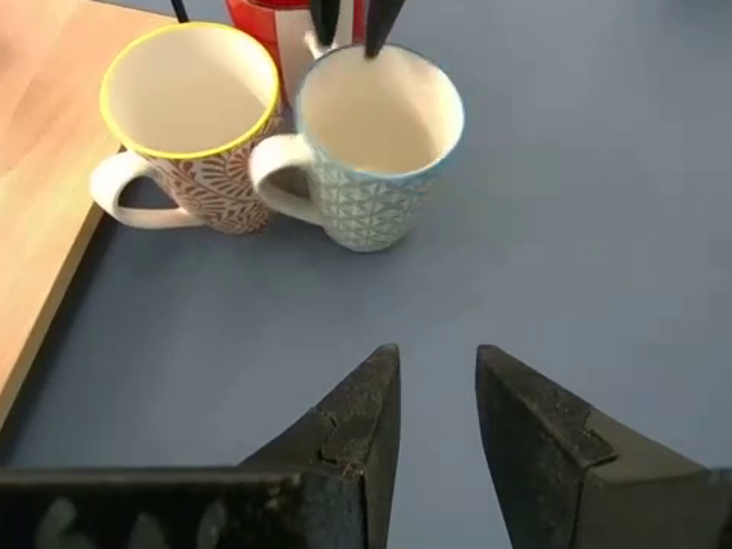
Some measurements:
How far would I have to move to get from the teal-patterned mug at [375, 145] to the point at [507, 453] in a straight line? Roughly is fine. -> 225 mm
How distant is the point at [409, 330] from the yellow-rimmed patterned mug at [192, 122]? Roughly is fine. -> 177 mm
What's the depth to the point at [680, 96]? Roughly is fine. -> 390 mm
